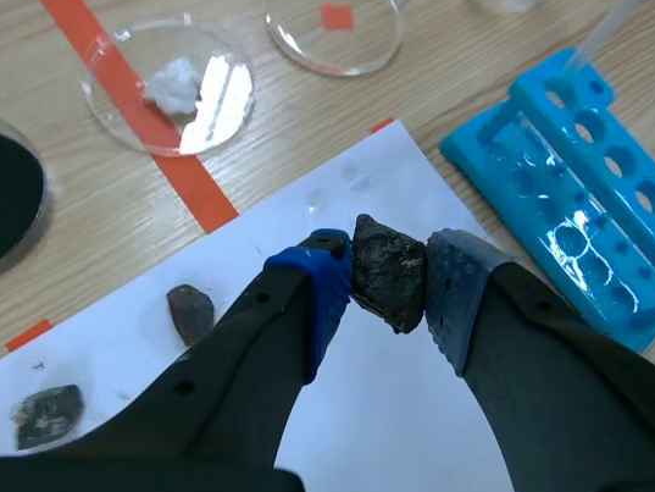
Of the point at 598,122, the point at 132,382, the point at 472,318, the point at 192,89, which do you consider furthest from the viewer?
the point at 192,89

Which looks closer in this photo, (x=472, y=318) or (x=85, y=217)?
(x=472, y=318)

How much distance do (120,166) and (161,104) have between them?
4.1 cm

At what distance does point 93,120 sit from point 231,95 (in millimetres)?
74

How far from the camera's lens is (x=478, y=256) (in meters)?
0.12

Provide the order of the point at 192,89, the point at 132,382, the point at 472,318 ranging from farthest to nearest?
the point at 192,89 > the point at 132,382 > the point at 472,318

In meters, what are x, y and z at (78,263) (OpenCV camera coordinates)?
(-0.118, 0.008, 0.227)

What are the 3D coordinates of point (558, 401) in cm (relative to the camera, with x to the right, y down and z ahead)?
(4.3, 2.9, 8.8)

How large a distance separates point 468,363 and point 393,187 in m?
0.17

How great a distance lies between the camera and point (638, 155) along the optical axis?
0.23m

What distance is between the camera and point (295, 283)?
11.1 centimetres

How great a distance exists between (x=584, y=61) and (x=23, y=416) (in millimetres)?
289

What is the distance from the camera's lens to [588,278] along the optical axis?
0.904 ft

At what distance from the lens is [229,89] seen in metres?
0.28

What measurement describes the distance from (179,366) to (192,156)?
0.634 ft

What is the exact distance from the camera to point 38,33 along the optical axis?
0.855ft

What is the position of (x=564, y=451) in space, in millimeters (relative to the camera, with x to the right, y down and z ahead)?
(43, 38, 86)

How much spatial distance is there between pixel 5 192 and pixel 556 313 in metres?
0.24

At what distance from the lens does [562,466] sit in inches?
3.42

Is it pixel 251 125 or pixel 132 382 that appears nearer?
pixel 132 382

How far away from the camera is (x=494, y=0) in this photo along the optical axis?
0.34 metres

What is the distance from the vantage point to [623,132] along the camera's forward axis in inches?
9.28

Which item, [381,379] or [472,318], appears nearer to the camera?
[472,318]
